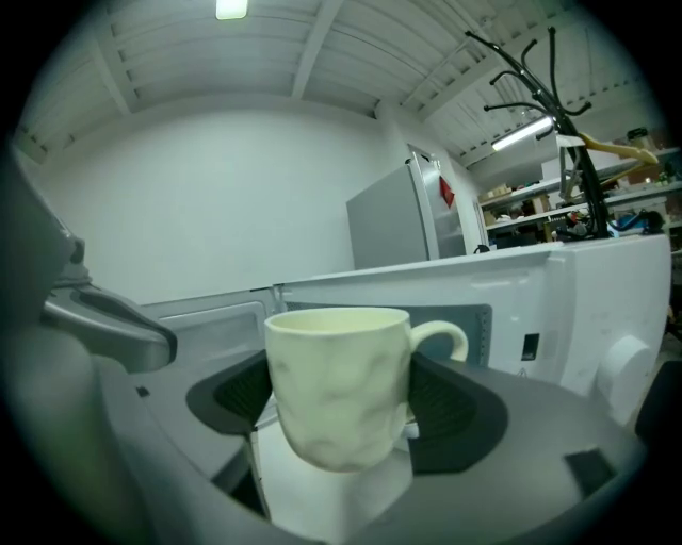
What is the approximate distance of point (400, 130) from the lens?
1.242m

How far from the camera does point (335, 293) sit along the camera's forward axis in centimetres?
18.7

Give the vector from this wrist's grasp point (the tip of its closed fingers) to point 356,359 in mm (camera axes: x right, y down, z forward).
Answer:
(13, -22, -55)

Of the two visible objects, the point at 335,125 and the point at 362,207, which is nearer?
the point at 362,207

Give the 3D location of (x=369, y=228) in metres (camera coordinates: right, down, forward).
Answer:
(0.171, -0.245, 0.907)

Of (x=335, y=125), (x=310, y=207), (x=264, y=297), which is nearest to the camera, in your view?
(x=264, y=297)

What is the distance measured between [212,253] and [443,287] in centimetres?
104.8

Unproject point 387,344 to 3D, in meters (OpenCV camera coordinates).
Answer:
(0.018, 0.028, 0.057)

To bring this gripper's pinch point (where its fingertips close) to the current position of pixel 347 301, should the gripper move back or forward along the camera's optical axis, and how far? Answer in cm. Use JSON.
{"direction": "forward", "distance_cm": 7.0}

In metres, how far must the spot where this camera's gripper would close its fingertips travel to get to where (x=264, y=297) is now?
0.190

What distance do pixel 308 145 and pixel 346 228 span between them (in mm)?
749

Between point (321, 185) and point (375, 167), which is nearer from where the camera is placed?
point (321, 185)

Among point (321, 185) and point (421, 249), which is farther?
point (321, 185)

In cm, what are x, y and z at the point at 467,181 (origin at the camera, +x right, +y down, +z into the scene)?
(241.0, -168.4, 233.2)

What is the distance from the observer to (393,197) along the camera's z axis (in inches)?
29.00

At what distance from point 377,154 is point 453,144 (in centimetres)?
206.3

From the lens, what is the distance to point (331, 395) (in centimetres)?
5.0

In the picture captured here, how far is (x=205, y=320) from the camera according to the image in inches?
7.24

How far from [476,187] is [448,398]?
13.488 ft

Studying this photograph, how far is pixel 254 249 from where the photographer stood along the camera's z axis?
87.4 cm

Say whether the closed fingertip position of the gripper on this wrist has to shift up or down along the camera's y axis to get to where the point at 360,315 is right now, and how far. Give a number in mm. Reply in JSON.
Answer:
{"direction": "up", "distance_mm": 24}

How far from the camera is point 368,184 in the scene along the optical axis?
1.262 m

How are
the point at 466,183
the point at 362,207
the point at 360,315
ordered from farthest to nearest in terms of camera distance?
1. the point at 466,183
2. the point at 362,207
3. the point at 360,315

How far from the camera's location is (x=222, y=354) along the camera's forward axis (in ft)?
0.663

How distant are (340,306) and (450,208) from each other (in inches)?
34.96

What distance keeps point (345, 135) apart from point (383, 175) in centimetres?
51.0

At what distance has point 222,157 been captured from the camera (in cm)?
80.7
